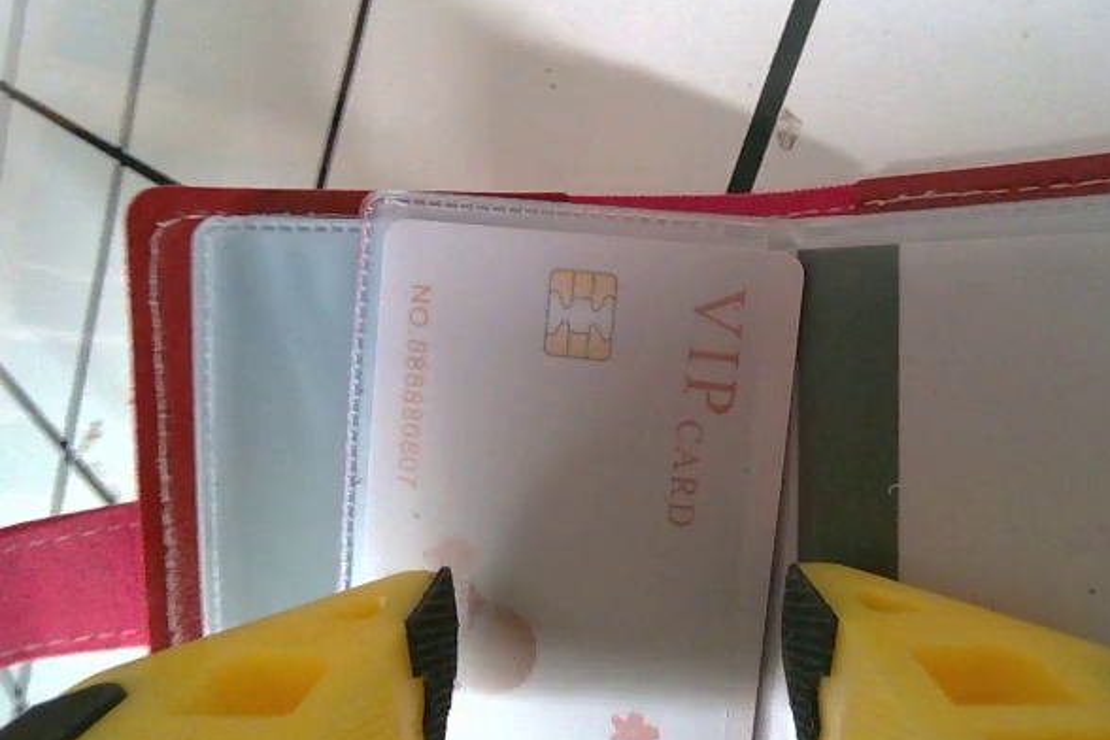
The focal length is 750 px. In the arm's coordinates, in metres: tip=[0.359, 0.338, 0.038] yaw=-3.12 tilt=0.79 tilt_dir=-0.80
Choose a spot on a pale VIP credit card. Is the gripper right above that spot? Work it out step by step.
Pale VIP credit card: at (567, 495)
Where the gripper would land: (627, 604)
Error right in the image ≈ -0.006 m
Error up in the image ≈ 0.014 m
Image right, in the arm's axes = (cos(yaw), sin(yaw)) = (cos(-3.12), sin(-3.12)) = (-1.000, -0.022)
Image up, in the arm's axes = (-sin(yaw), cos(yaw)) = (0.022, -1.000)
Move = error right · image right + error up · image up = -0.006 · (-1.000, -0.022) + 0.014 · (0.022, -1.000) = (0.006, -0.014) m
Goal = tip + move = (0.359, 0.338) + (0.006, -0.014) = (0.365, 0.324) m
Distance to move = √(0.006² + (-0.014)²) = 0.015 m
Lined up (within 0.02 m)? 0.015 < 0.02, so yes
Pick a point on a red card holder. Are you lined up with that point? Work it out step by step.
Red card holder: at (246, 206)
Where the gripper would land: (627, 604)
Error right in the image ≈ -0.039 m
Error up in the image ≈ 0.052 m
Image right, in the arm's axes = (cos(yaw), sin(yaw)) = (cos(-3.12), sin(-3.12)) = (-1.000, -0.022)
Image up, in the arm's axes = (-sin(yaw), cos(yaw)) = (0.022, -1.000)
Move = error right · image right + error up · image up = -0.039 · (-1.000, -0.022) + 0.052 · (0.022, -1.000) = (0.040, -0.051) m
Goal = tip + move = (0.359, 0.338) + (0.040, -0.051) = (0.399, 0.287) m
Distance to move = √(0.040² + (-0.051)²) = 0.065 m
Lined up (within 0.02 m)? 0.065 ≥ 0.02, so no
